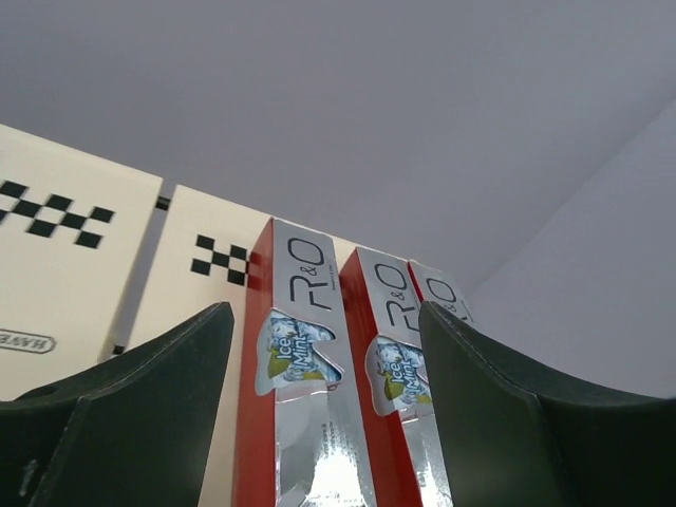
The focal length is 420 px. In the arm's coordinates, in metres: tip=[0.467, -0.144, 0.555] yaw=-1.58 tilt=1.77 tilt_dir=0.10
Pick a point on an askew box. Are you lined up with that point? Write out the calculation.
Askew box: at (378, 290)
Where the gripper would land, going straight down: (241, 426)
Gap right in the image ≈ 0.064 m
Gap up in the image ≈ 0.099 m
Image right, in the arm's axes = (cos(yaw), sin(yaw)) = (cos(-1.58), sin(-1.58)) = (-0.009, -1.000)
Image up, in the arm's axes = (-sin(yaw), cos(yaw)) = (1.000, -0.009)
Move = gap right * image right + gap up * image up = 0.064 * (-0.009, -1.000) + 0.099 * (1.000, -0.009) = (0.098, -0.065) m
New position = tip + move = (0.467, -0.144) + (0.098, -0.065) = (0.565, -0.209) m
Length of the move = sqrt(0.098^2 + (-0.065)^2) = 0.118 m
Lined up (within 0.02 m)? 0.118 >= 0.02, so no
